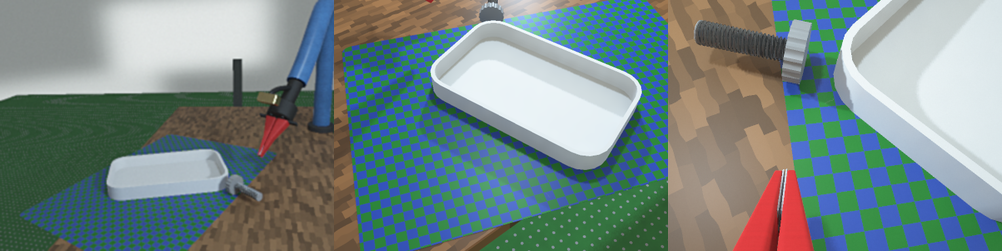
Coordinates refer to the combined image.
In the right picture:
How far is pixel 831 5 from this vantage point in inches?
10.66

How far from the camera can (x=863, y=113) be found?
8.56 inches

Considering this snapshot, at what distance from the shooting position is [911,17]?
277 millimetres

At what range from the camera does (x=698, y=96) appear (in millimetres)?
207

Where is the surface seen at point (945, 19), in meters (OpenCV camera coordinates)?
(0.110, -0.107, 0.284)

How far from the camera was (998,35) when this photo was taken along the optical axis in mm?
287

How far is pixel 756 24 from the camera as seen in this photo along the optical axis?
9.66 inches

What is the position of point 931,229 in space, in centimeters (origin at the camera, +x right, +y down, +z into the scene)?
(6.4, 6.9, 20.1)

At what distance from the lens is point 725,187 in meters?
0.185

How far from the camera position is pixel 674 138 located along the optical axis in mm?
190
